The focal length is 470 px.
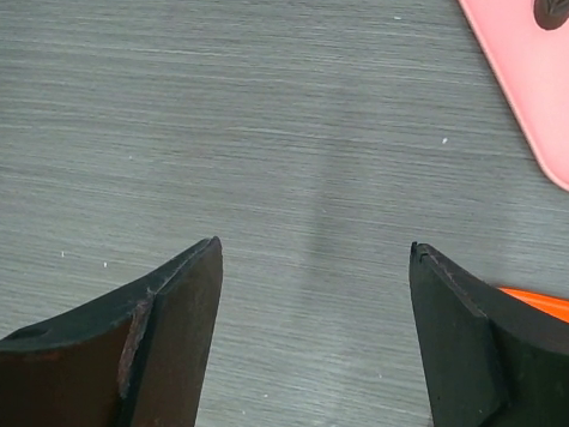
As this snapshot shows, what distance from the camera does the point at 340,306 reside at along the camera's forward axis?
30.4cm

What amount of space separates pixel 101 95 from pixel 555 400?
14.07 inches

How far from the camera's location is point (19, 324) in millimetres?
352

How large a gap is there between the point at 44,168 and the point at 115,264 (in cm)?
9.2

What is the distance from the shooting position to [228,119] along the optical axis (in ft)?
1.08

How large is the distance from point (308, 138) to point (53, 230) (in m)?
0.20

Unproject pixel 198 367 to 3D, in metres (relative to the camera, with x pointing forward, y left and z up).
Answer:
(0.126, 0.022, -0.040)

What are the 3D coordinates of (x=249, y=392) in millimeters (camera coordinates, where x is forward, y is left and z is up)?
(313, 22, -117)

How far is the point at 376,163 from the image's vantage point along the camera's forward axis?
30.5 centimetres

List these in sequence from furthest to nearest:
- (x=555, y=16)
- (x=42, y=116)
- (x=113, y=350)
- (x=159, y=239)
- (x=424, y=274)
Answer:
(x=42, y=116) > (x=159, y=239) > (x=555, y=16) > (x=424, y=274) > (x=113, y=350)

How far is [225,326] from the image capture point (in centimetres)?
32.0

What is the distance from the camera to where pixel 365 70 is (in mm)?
311

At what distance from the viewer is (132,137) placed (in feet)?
1.13

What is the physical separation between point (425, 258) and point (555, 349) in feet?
0.21

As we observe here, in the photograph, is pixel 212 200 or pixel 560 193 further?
pixel 212 200

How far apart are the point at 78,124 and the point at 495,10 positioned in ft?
1.00

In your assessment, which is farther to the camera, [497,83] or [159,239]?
[159,239]

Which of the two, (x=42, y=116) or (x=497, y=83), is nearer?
(x=497, y=83)

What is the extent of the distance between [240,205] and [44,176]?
15.1 cm

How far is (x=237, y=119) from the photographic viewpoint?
328 mm

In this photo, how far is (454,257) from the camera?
11.44 inches

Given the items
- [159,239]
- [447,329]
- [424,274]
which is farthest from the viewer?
[159,239]

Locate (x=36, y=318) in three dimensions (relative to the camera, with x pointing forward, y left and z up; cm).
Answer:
(35.0, 17.6, -7.4)
